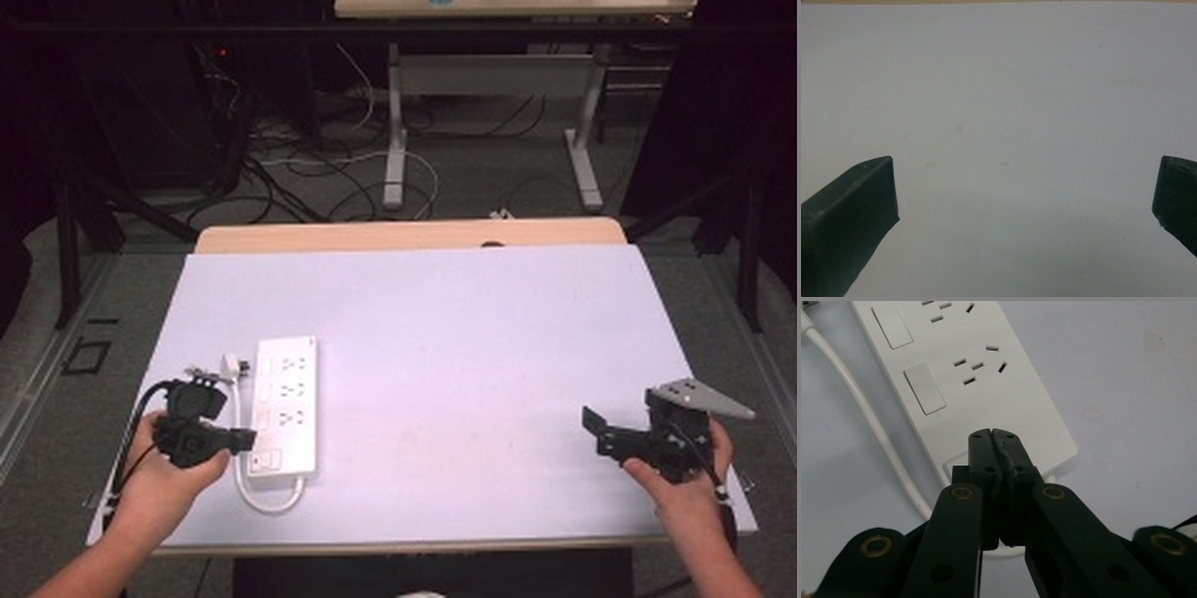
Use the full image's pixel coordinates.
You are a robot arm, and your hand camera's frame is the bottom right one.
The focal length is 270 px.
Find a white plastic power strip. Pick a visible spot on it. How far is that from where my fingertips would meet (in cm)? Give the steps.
Where the fingertips would meet: at (996, 454), depth ≈ 11.2 cm
White plastic power strip: at (971, 375), depth ≈ 16.3 cm
Ahead = object depth - fingertip depth = 16.3 - 11.2 = 5.1 cm
Right of the fingertips ≈ -1.1 cm
Down from the fingertips ≈ -4.7 cm
Total distance = √(ahead² + right² + down²) = √(5.1² + (-1.1)² + (-4.7)²) = 7.0 cm
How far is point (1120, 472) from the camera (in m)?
0.199
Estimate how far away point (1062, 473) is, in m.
0.190
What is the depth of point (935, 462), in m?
0.151
